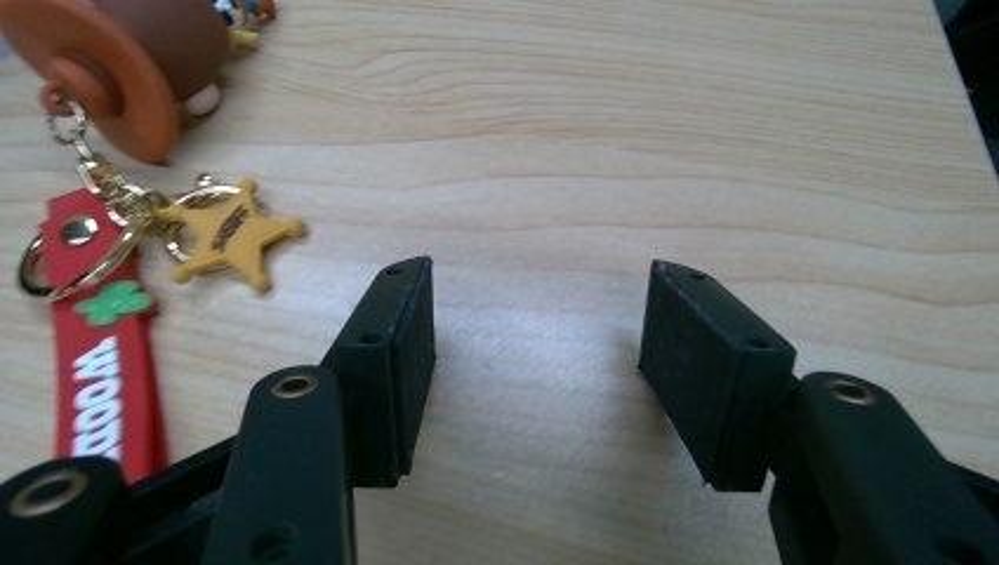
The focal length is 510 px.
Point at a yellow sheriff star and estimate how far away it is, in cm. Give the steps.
Pixel: (234, 229)
Endpoints: (191, 257), (300, 219)
Size in the image = √((300 - 191)² + (257 - 219)²) = 115 px
Real size ≈ 2.5 cm
Distance from the camera = focal length × real size / size in the image = 510 × 2.5 / 115 = 11.1 cm
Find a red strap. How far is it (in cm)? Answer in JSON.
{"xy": [109, 427], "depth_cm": 9.5}
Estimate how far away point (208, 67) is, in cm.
13.5
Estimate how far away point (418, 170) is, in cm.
13.5
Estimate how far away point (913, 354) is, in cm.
11.3
